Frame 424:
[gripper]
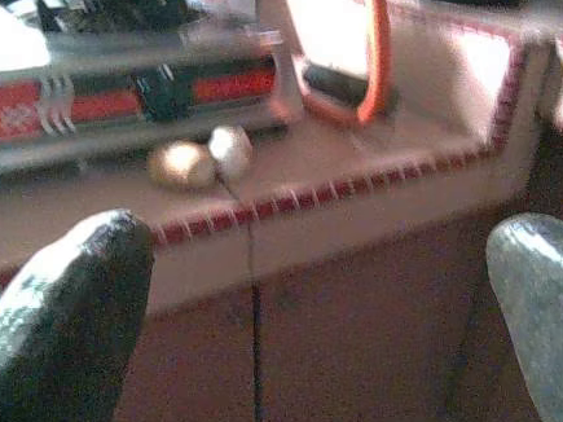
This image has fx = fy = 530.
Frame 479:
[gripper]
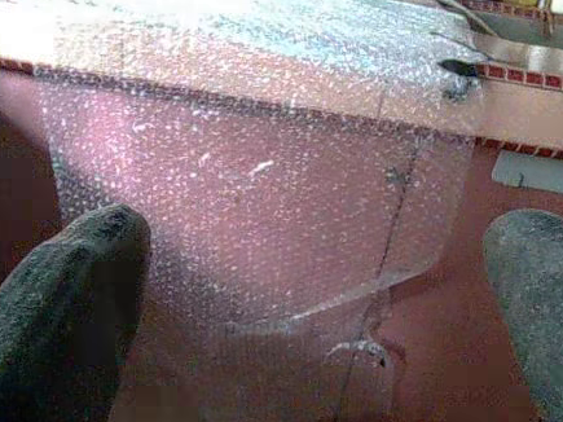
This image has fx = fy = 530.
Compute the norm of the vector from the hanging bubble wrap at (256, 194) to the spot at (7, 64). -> approx. 0.318 meters
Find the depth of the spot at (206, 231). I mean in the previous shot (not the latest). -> approx. 0.390 meters
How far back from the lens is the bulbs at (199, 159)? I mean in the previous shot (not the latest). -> approx. 0.419 meters
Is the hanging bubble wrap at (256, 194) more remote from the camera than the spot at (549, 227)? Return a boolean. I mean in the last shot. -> true
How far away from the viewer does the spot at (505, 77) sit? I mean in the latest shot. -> approx. 0.526 meters
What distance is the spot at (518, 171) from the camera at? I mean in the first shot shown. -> approx. 0.534 meters
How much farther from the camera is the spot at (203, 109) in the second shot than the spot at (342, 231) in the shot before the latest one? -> 0.105 meters
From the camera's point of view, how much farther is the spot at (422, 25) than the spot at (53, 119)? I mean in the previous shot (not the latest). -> approx. 0.146 meters
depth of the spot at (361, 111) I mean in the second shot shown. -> approx. 0.546 meters
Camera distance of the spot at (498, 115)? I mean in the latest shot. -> approx. 0.541 meters
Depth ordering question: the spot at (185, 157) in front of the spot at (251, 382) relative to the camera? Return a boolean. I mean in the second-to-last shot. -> true
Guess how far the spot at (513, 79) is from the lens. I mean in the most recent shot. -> approx. 0.526 meters
